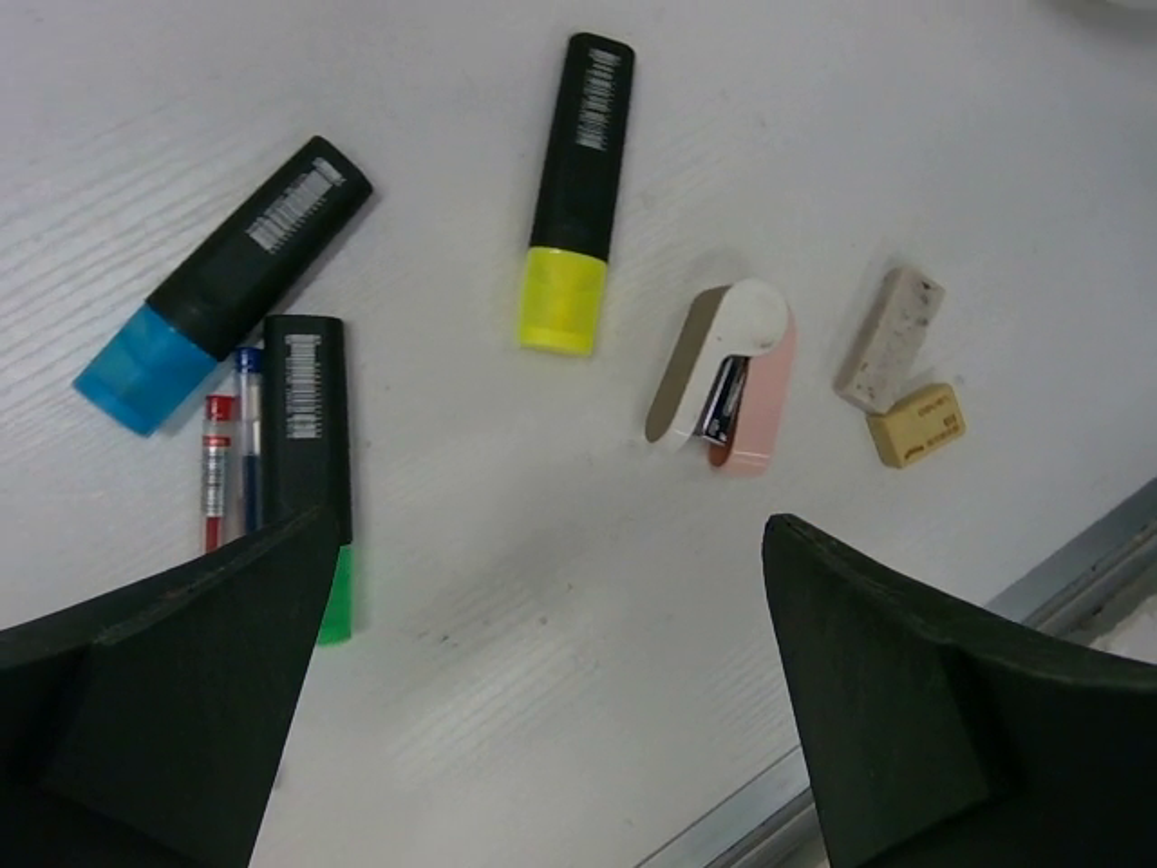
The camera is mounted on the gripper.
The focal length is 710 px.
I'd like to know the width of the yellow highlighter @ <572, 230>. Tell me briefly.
The physical width of the yellow highlighter @ <572, 230> comes out to 2.5 centimeters.

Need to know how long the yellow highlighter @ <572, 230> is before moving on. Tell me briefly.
The estimated length of the yellow highlighter @ <572, 230> is 10.4 centimeters.

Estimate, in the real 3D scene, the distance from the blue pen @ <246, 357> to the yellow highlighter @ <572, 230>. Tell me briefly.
Going straight from the blue pen @ <246, 357> to the yellow highlighter @ <572, 230> covers 11.0 centimeters.

